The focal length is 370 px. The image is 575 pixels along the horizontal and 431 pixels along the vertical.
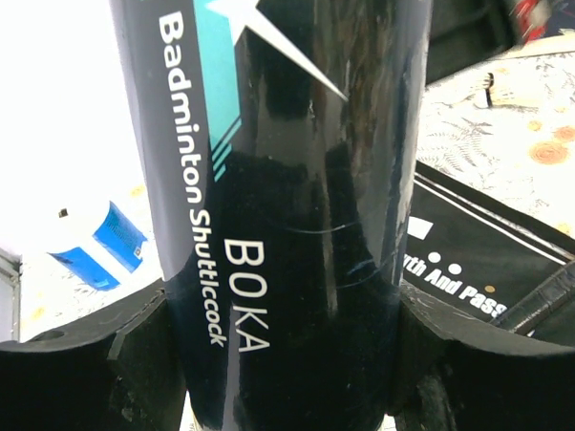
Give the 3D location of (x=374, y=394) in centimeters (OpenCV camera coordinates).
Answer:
(2.3, 4.6, 9.5)

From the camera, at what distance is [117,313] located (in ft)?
0.30

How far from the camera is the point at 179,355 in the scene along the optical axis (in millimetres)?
107

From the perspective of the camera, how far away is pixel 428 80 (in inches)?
8.57

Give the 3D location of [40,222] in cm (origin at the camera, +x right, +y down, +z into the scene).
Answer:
(-30.8, 0.8, 46.3)

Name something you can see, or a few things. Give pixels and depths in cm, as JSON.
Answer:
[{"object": "long black tube", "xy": [288, 226], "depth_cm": 7.0}]

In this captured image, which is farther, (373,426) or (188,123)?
(373,426)

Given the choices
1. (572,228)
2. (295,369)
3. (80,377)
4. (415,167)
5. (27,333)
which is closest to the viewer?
(80,377)

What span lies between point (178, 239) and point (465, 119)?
56.5 cm

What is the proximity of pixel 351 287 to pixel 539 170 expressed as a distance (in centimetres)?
47.9

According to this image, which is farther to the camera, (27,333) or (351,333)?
(27,333)

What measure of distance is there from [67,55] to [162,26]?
63.1 cm

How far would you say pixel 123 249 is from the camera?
0.53 metres

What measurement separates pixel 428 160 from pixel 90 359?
1.701 feet

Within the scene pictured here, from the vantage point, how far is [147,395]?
0.287 feet

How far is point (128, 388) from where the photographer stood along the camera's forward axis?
77 millimetres

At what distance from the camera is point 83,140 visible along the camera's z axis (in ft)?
2.13

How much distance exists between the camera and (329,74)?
6.1 cm
